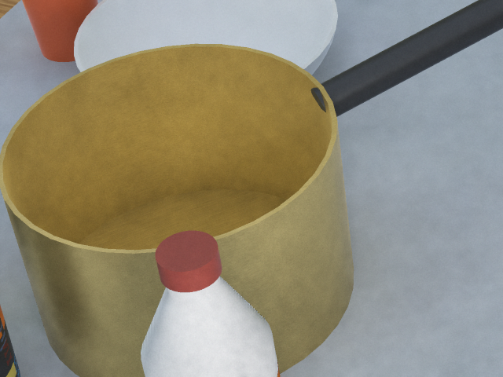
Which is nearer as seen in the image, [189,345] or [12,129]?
[189,345]

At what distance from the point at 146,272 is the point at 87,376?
0.368 feet

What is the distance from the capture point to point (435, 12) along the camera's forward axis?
142.5 centimetres

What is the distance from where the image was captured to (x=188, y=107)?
1.255 m

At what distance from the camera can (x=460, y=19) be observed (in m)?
1.179

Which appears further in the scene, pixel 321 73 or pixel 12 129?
pixel 321 73

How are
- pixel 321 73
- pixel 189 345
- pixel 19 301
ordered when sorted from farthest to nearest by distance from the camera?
pixel 321 73 → pixel 19 301 → pixel 189 345

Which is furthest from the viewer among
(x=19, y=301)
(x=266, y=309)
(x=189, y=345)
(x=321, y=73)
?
(x=321, y=73)

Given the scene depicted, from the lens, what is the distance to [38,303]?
1173 mm

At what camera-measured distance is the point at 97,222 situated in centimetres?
127.6

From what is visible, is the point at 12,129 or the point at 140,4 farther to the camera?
the point at 140,4

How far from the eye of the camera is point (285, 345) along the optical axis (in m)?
1.143

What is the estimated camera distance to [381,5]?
1.443m

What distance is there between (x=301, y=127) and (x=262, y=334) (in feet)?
0.927

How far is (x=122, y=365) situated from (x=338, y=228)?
148mm

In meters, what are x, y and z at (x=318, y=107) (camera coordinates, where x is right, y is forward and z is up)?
(0.040, 1.185, 0.048)

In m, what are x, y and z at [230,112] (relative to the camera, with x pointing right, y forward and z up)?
(-0.013, 1.251, 0.048)

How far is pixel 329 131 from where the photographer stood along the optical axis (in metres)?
1.175

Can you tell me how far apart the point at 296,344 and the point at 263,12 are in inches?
13.91

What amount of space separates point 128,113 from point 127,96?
1.2cm

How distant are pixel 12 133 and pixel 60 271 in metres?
0.112

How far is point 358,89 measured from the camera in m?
1.171

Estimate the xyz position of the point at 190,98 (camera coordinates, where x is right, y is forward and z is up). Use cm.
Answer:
(-3.8, 125.0, 5.7)
